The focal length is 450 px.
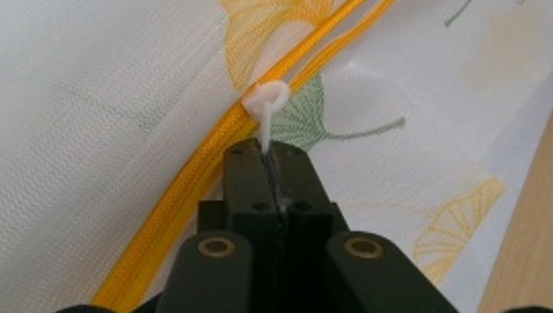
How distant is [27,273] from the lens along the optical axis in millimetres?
84

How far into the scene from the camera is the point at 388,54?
0.589 feet

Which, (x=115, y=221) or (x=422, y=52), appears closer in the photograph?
(x=115, y=221)

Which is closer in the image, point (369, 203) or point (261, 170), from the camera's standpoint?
point (261, 170)

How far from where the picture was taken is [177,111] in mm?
106

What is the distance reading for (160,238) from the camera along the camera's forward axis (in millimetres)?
103

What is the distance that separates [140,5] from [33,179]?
0.048 metres

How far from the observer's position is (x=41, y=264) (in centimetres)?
8.6

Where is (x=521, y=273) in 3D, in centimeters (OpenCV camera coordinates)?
(11.4, 5.5, 22.4)

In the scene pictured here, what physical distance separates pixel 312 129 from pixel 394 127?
39 mm

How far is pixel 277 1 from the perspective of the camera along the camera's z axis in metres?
0.142

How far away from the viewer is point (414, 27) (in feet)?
0.621

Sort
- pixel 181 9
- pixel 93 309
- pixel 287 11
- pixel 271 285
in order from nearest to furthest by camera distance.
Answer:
pixel 93 309, pixel 271 285, pixel 181 9, pixel 287 11

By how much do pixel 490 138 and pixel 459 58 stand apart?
0.121ft

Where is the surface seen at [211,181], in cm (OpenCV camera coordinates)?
(-1.7, 0.6, 11.5)

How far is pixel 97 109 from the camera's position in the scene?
0.306 feet

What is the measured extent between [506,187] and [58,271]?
18.5 centimetres

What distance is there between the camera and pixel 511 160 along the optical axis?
209 millimetres

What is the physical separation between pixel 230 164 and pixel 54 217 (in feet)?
0.129

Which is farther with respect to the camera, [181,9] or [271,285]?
[181,9]

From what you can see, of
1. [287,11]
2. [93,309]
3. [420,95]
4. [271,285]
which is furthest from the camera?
[420,95]

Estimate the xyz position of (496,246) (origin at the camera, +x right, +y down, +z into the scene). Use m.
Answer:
(0.094, 0.039, 0.204)

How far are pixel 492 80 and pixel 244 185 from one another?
163 millimetres
